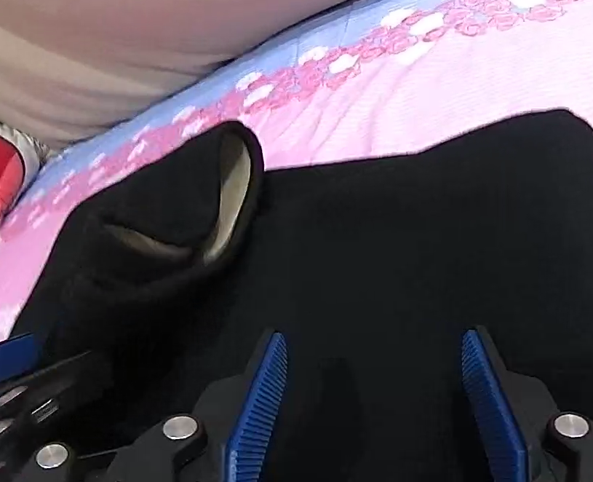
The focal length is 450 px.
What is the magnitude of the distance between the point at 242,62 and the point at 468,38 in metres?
0.330

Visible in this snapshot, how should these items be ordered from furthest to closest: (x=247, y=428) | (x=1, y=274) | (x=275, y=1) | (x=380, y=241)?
1. (x=1, y=274)
2. (x=275, y=1)
3. (x=380, y=241)
4. (x=247, y=428)

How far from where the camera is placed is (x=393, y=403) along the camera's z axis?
5.35 inches

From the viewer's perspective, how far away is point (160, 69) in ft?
1.982

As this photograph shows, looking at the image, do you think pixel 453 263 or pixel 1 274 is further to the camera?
pixel 1 274

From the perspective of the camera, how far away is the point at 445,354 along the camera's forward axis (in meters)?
0.136

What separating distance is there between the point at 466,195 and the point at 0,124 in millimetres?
932

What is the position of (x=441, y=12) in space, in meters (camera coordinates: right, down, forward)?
(0.133, -0.222, 0.380)

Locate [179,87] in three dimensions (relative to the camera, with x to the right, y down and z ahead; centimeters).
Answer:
(-18.1, -22.6, 63.3)

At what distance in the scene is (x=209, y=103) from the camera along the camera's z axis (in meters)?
0.538

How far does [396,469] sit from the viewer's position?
121 millimetres

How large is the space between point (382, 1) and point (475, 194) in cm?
39.1

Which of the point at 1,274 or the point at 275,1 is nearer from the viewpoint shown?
the point at 275,1

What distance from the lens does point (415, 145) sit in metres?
0.262

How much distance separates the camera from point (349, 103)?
1.129 feet

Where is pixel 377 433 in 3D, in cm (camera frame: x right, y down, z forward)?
(2.4, 6.1, 13.2)

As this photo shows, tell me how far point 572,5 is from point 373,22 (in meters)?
0.219

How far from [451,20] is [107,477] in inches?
16.28

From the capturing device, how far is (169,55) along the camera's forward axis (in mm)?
571

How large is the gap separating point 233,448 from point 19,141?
0.938 meters

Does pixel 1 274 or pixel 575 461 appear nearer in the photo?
pixel 575 461

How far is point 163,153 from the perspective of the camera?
0.502 metres

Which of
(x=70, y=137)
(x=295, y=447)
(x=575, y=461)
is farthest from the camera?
(x=70, y=137)
